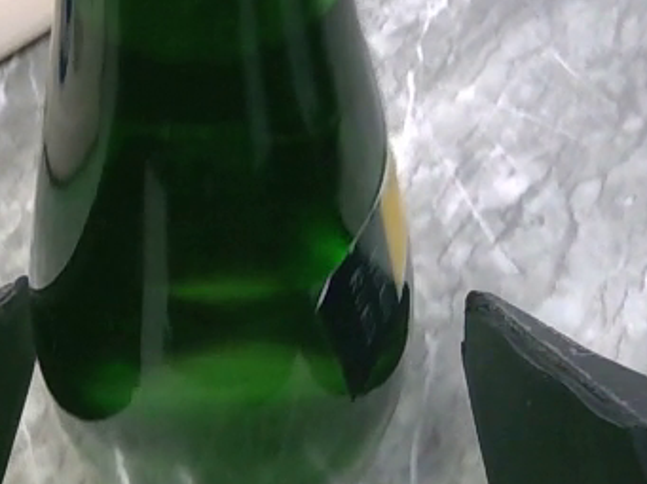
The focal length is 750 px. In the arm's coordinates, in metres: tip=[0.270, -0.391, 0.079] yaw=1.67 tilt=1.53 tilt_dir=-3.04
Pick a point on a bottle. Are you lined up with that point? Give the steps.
Bottle: pixel (224, 270)
Going straight down, the gripper lands at: (245, 424)
Gap right in the image ≈ -0.003 m
Gap up in the image ≈ -0.028 m (measured parallel to the ground, though from here the point appears above the landing spot)
Image right, in the arm's axes = (cos(yaw), sin(yaw)) = (cos(1.67), sin(1.67)) = (-0.099, 0.995)
Image up, in the arm's axes = (-sin(yaw), cos(yaw)) = (-0.995, -0.099)
Move = gap right × image right + gap up × image up = -0.003 × (-0.099, 0.995) + (-0.028) × (-0.995, -0.099) = (0.028, 0.000) m
New position = tip + move = (0.270, -0.391) + (0.028, 0.000) = (0.298, -0.391) m
Distance to move = √(0.028² + 0.000²) = 0.028 m
Lined up (within 0.02 m)? 0.028 ≥ 0.02, so no
